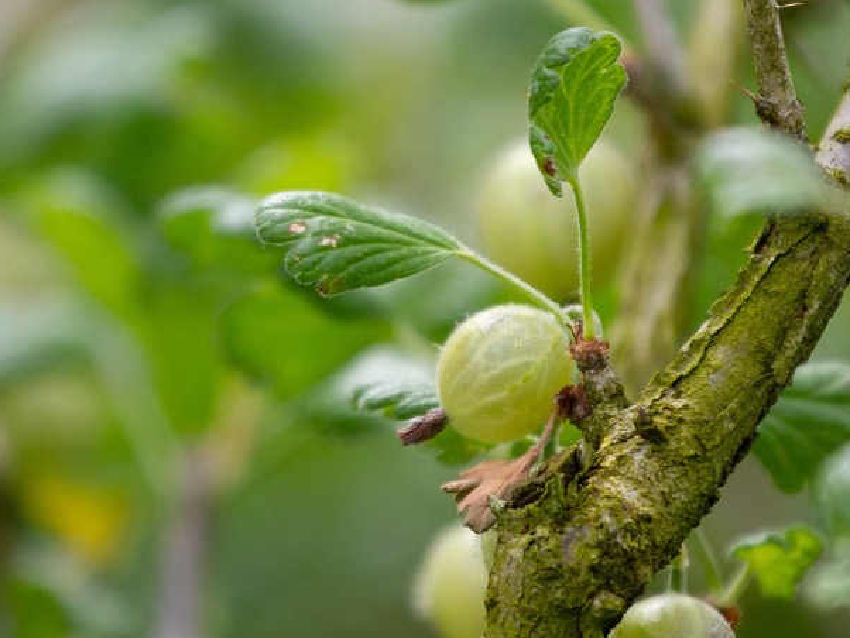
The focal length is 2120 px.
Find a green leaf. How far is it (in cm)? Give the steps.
Pixel: (349, 240)
Endpoints: (256, 226), (465, 251)
Size in pixels = sqrt((465 - 256)^2 + (251 - 226)^2) = 210 px
Actual size: about 2.2 cm
Depth = focal length * actual size / size in pixels = 2120 * 2.2 / 210 = 22.2 cm
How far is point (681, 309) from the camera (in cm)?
27.4
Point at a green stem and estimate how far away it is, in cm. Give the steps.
Pixel: (583, 260)
Endpoints: (576, 175), (590, 339)
Size in pixels = sqrt((590 - 576)^2 + (339 - 175)^2) = 165 px
Actual size: about 1.6 cm
Depth = focal length * actual size / size in pixels = 2120 * 1.6 / 165 = 20.6 cm
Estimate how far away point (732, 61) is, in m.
0.311
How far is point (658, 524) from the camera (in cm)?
19.8
